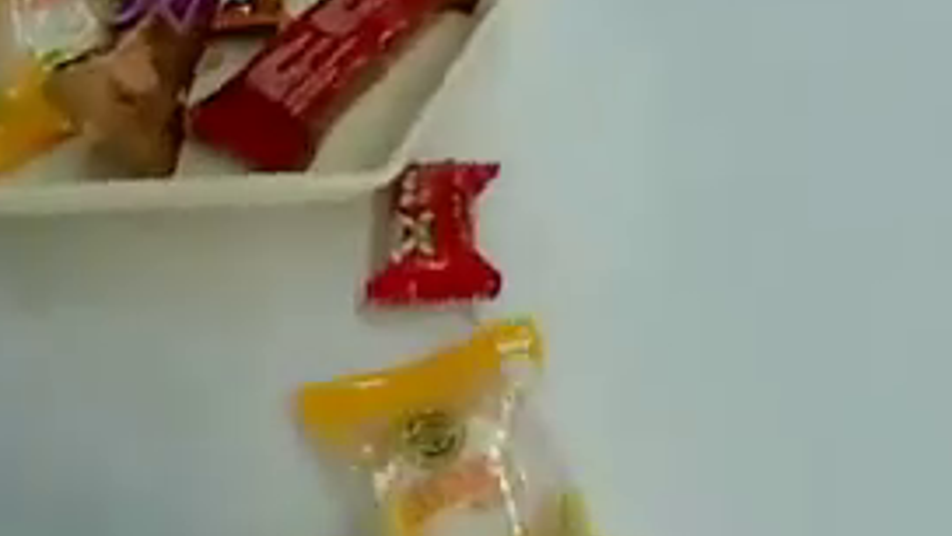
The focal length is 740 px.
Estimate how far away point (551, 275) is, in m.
0.185
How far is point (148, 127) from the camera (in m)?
0.164
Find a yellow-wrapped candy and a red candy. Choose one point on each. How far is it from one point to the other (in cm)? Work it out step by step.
Yellow-wrapped candy: pixel (449, 450), depth ≈ 15.6 cm
Red candy: pixel (435, 268), depth ≈ 17.0 cm
Difference in the image plane ≈ 3.9 cm
Depth difference = 17.0 - 15.6 = 1.4 cm
Straight-line distance = sqrt(difference in the image plane^2 + depth difference^2) = sqrt(3.9^2 + 1.4^2) = 4.1 cm
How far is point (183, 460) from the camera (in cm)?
14.9
